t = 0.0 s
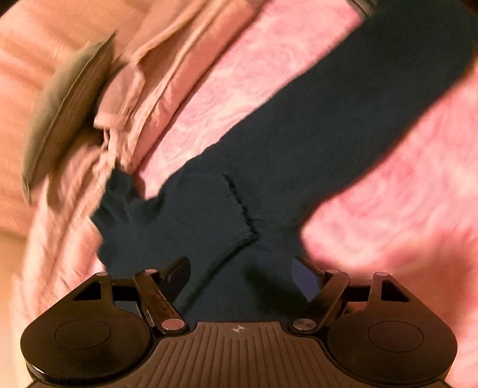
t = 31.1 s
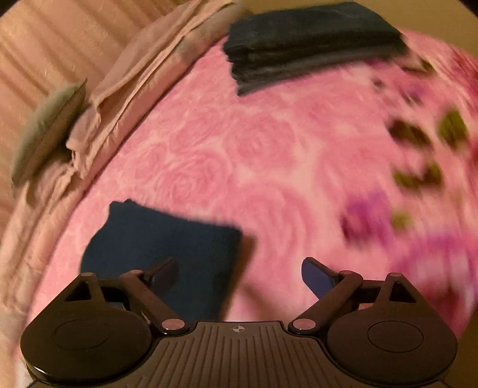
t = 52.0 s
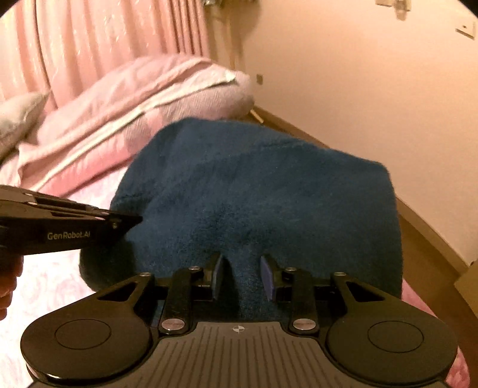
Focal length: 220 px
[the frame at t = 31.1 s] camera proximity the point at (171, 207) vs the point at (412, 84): The point at (412, 84).
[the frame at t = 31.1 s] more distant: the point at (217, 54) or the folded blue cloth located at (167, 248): The point at (217, 54).
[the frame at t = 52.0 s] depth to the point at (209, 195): 17.6 centimetres.
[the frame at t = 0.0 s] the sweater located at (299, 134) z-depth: 21.0 centimetres.
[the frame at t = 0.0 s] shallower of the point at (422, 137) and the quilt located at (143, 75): The point at (422, 137).
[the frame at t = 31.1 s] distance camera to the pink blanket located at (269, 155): 22.2 centimetres.
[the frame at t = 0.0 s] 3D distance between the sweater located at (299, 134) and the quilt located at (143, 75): 32.5 centimetres.
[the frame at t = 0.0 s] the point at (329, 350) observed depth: 4.5 centimetres.
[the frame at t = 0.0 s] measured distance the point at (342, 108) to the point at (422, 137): 8.3 centimetres.
